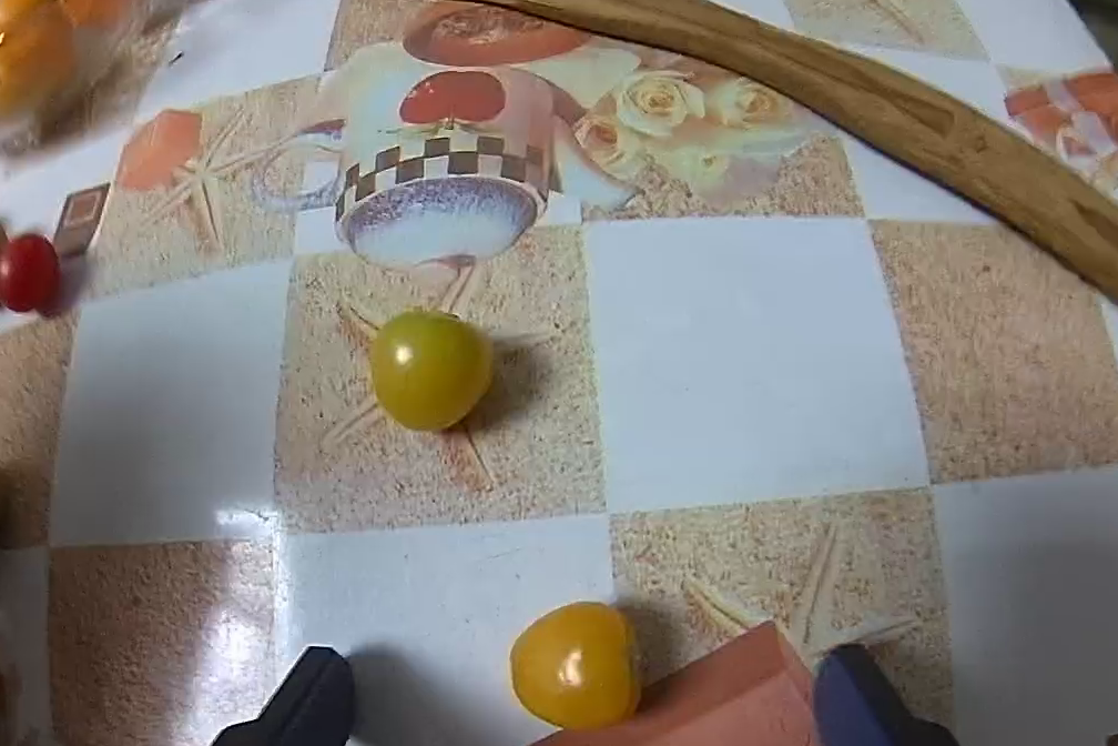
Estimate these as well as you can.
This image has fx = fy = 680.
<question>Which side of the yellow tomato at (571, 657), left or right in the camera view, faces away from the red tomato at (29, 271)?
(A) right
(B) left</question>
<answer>A</answer>
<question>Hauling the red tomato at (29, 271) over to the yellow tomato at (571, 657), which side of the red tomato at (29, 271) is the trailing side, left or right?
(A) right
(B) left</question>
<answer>B</answer>
